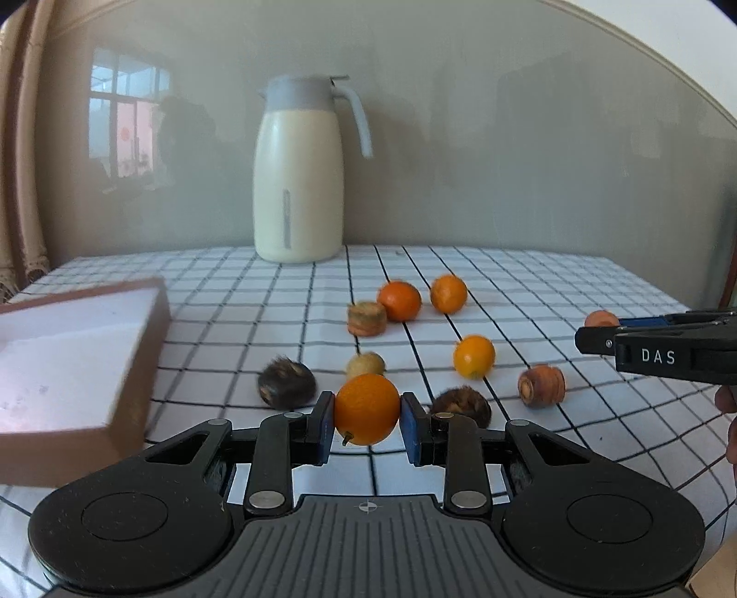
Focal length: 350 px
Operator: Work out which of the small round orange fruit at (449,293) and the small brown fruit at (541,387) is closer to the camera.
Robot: Looks like the small brown fruit.
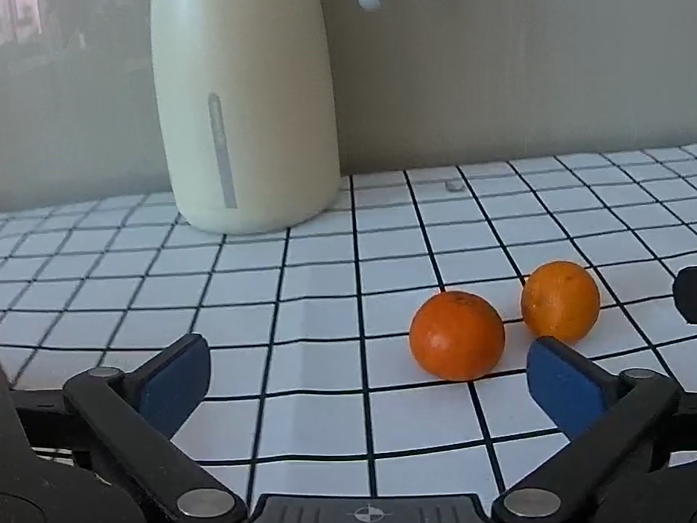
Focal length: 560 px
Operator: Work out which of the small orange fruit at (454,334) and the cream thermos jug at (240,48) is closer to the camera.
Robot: Looks like the small orange fruit.
